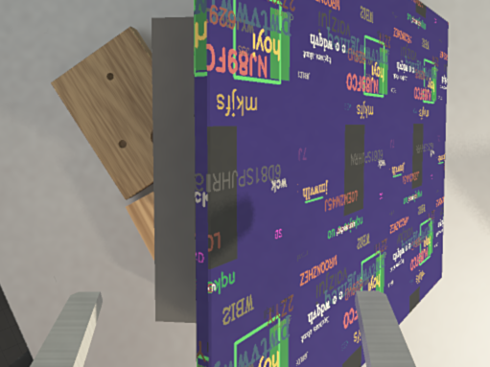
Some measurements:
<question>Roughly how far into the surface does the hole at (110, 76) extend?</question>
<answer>8 mm</answer>
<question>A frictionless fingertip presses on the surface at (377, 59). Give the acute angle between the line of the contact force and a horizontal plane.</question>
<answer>26°</answer>
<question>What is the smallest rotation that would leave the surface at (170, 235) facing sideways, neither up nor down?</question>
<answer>90°</answer>
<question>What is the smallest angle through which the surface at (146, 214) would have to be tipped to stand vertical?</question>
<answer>90°</answer>
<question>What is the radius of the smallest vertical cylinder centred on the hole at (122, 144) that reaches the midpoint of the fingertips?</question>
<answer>109 mm</answer>
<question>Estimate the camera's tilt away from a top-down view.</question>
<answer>10°</answer>
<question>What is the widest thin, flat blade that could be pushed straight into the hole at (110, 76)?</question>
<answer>5 mm</answer>
